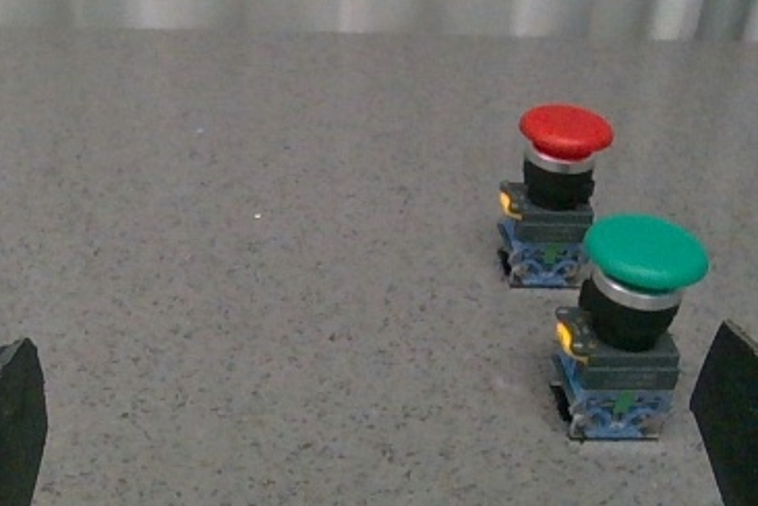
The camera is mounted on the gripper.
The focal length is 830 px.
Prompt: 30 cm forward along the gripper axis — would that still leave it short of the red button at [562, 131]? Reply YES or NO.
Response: NO.

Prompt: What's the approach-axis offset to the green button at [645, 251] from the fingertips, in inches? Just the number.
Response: 5.4

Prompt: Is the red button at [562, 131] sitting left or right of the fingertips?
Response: right

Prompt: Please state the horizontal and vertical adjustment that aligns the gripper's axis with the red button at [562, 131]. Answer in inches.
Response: right 4.1, down 3.2

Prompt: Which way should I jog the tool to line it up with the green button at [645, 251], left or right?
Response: right

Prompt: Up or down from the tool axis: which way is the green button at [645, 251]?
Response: down

